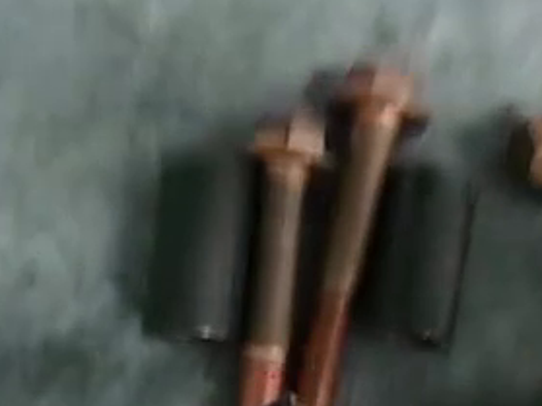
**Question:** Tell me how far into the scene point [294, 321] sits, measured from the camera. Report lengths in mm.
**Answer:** 164 mm

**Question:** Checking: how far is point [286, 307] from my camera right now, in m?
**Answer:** 0.160 m

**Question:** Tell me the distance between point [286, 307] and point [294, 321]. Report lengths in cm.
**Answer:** 0.5 cm

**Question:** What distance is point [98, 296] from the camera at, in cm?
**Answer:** 16.6 cm

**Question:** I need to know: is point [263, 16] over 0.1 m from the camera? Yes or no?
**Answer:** yes

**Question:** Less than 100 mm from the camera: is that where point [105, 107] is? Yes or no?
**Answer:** no

